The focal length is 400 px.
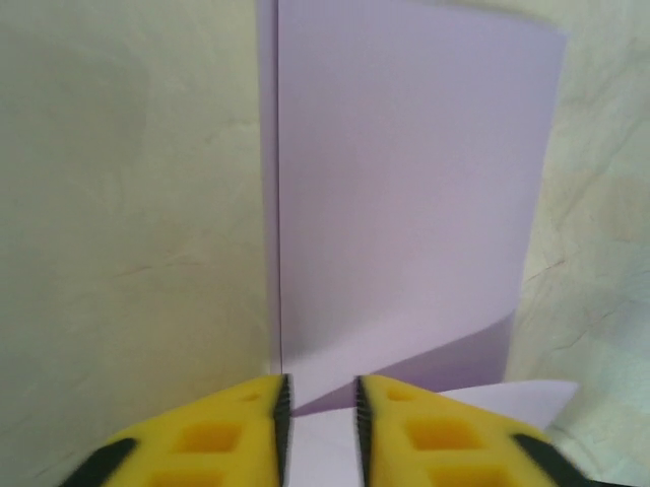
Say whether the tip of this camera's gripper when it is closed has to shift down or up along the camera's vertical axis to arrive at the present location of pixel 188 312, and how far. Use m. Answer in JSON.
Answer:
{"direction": "up", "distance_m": 0.021}

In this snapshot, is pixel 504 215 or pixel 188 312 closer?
pixel 188 312

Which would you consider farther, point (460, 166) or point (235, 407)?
point (460, 166)

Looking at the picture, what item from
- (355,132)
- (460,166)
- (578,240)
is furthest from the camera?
(578,240)

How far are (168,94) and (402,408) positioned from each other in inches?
2.75

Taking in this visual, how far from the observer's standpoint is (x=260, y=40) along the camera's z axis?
0.08 m

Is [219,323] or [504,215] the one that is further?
[504,215]

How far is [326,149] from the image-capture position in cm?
8.9

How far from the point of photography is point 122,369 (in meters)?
0.08

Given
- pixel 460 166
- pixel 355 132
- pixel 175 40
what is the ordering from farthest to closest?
pixel 460 166 > pixel 355 132 > pixel 175 40

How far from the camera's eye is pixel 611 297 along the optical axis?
19.7 centimetres

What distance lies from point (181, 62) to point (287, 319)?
0.193 feet

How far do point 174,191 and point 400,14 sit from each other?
0.211ft

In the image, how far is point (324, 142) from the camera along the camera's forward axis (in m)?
0.09

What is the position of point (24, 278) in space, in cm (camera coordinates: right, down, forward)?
(-4.9, 0.6, 6.6)

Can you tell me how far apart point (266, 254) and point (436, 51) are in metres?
0.07

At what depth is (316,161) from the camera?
0.09m

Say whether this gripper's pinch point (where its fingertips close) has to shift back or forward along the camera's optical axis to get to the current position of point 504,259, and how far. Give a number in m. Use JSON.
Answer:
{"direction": "forward", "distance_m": 0.045}

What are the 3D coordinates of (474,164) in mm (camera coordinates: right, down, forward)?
(46, -24, 117)

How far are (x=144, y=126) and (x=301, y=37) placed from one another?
0.04 m

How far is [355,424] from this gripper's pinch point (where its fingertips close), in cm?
3.4

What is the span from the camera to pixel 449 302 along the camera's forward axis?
128mm

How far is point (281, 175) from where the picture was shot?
0.09m

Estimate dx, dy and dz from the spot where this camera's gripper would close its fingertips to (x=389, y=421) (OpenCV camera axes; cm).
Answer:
(1.1, -0.5, -2.5)

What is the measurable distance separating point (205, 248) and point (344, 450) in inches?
3.14

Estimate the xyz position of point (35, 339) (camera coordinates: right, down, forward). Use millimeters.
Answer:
(-50, 17, 69)

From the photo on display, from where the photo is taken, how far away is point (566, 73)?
0.423 feet
